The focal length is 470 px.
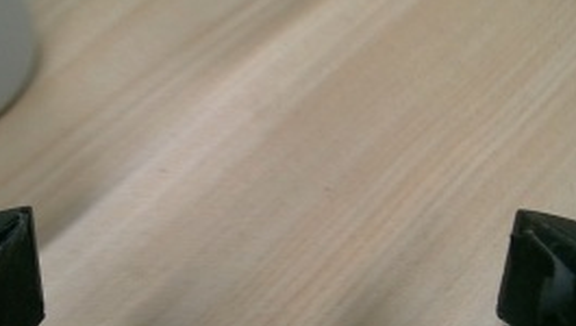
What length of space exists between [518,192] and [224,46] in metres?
0.099

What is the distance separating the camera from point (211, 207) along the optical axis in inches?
5.16

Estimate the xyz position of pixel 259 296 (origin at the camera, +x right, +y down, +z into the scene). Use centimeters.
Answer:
(-0.8, 3.5, 12.2)

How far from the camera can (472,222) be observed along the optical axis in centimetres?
13.9

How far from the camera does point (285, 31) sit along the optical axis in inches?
6.36

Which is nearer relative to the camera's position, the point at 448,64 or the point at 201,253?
the point at 201,253

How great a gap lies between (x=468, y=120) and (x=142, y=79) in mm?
102

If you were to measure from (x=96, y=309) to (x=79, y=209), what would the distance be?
2.9cm

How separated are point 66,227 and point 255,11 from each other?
94mm

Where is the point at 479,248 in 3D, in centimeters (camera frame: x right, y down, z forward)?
(5.2, 2.4, 13.5)

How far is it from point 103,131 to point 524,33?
0.142 meters

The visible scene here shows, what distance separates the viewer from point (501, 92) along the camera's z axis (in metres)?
0.160

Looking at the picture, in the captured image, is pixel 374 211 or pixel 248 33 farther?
pixel 248 33

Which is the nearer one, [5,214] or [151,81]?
[5,214]

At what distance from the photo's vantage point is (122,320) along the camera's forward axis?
0.114 metres

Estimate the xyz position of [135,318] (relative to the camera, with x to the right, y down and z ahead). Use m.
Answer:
(-0.039, 0.040, 0.115)

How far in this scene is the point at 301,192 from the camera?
13.6 cm

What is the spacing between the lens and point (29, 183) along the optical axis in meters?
0.127

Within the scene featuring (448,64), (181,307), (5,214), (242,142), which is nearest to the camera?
(5,214)

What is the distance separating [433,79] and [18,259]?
0.133m

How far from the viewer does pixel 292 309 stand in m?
0.121

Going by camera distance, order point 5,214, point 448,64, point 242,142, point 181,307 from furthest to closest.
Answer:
point 448,64 > point 242,142 > point 181,307 > point 5,214

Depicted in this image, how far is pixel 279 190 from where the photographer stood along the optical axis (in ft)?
0.446
